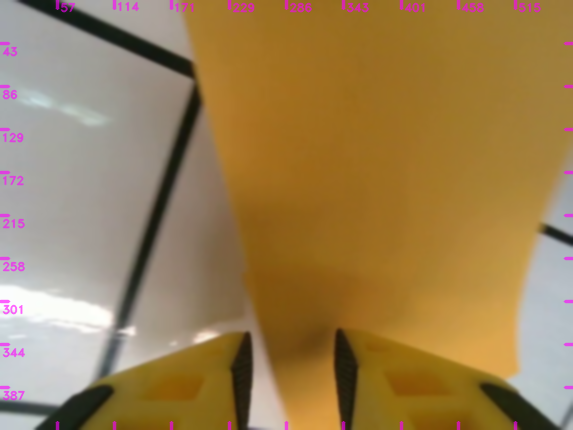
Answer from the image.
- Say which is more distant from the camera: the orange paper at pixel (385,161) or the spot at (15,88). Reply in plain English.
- the orange paper at pixel (385,161)
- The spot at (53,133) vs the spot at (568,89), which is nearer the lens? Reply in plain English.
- The nearer one is the spot at (53,133).
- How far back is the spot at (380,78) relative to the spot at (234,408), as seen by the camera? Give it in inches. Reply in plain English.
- That's about 1.2 inches.
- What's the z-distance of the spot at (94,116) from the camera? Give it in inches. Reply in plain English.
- Roughly 3.3 inches.
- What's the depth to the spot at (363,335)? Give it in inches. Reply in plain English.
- Somewhere near 3.3 inches.
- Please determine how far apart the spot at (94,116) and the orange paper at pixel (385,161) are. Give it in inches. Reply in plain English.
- It comes to 3.1 inches.
